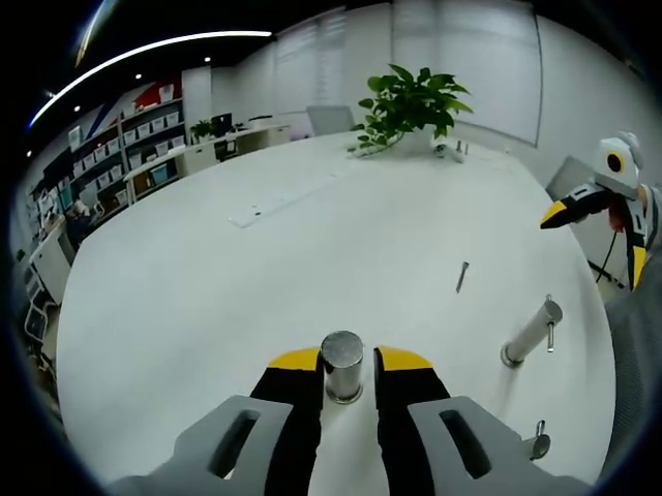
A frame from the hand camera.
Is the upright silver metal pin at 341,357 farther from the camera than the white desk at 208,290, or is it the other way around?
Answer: The white desk.
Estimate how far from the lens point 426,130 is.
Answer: ~65.3 centimeters.
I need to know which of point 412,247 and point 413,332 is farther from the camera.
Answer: Point 412,247.
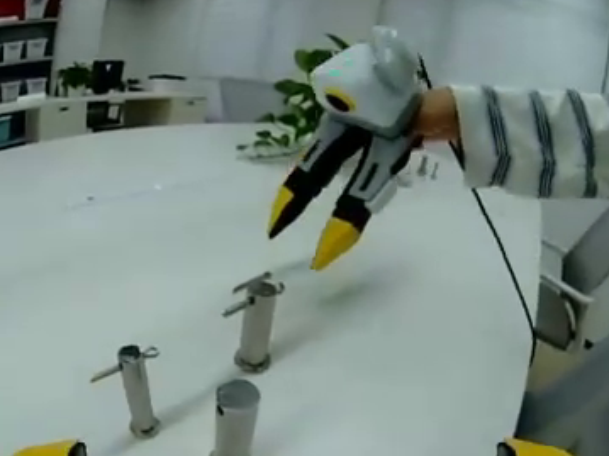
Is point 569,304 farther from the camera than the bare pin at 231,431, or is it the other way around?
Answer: Point 569,304.
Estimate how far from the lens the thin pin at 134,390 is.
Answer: ~15.4 centimeters.
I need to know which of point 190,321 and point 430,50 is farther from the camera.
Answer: Point 430,50.
